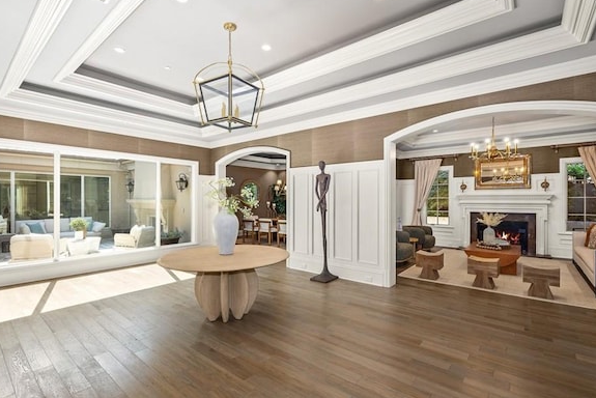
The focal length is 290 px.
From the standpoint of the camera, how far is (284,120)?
5334mm

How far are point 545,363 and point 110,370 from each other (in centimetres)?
356

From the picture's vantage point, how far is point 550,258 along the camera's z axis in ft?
21.4

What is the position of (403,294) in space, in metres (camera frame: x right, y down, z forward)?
(1.52, 1.38, 4.04)

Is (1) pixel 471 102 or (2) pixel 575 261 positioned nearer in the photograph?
(1) pixel 471 102

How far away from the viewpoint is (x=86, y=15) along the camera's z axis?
2.64 metres

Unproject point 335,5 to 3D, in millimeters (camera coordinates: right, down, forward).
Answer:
(353, -1810, 2729)

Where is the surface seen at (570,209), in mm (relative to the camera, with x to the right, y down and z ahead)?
(6317, 259, 6544)

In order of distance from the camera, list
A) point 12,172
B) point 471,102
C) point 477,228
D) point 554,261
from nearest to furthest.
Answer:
point 471,102 < point 12,172 < point 554,261 < point 477,228

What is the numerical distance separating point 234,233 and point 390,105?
3017mm

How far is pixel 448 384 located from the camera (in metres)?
2.07

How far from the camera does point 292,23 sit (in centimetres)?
301

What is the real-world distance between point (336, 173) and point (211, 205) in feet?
12.4

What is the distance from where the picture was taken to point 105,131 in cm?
564

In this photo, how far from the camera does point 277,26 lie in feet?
10.0

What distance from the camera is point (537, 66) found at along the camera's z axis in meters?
3.23

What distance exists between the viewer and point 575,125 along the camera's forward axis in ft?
19.1

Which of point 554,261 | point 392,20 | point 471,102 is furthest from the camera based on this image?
point 554,261

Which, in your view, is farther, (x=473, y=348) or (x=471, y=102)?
(x=471, y=102)

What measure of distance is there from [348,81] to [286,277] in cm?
330

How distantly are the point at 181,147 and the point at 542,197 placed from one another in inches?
339

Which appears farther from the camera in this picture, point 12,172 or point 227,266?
point 12,172

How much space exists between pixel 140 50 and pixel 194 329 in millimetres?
3344
